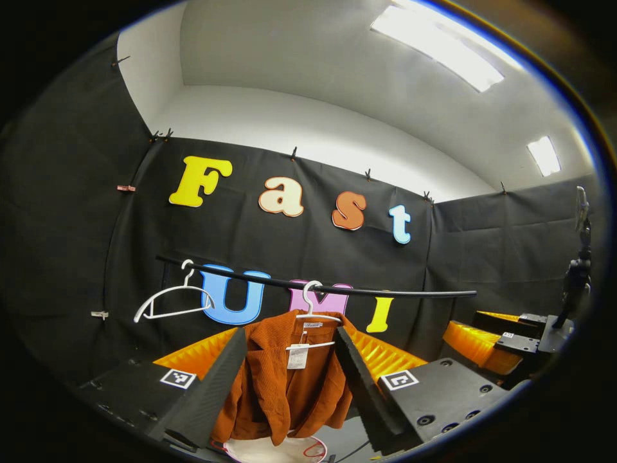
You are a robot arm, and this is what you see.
Pixel (369, 280) farther than the rust-orange corduroy jacket at (280, 379) by?
1: 131 centimeters 2: 37 centimeters 3: 20 centimeters 4: 70 centimeters
Answer: 4
At what distance from the camera does the black rail at (375, 292) appear?
1: 41 centimeters 2: 23 centimeters
Answer: 1
Determine whether pixel (396, 279) is located at a distance greater than 230 centimeters from the camera.
1: No 2: Yes
Answer: 1
depth from camera for pixel (160, 212)
1: 24 centimeters 2: 85 centimeters 3: 160 centimeters 4: 45 centimeters
Answer: 2
Is pixel (126, 162) more distant from the camera than 200 centimeters?
1: No 2: Yes
Answer: 1
